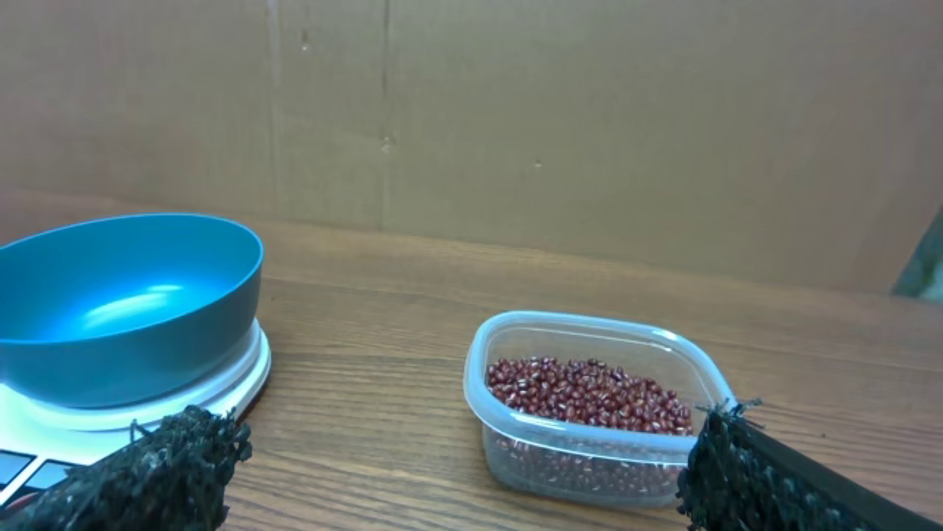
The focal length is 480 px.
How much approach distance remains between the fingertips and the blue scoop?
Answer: 250 millimetres.
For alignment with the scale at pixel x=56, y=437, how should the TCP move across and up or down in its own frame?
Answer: Left: 236 millimetres, down: 132 millimetres.
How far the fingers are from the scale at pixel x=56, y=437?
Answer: 301 millimetres.
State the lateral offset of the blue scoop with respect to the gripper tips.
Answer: Left: 261 millimetres.
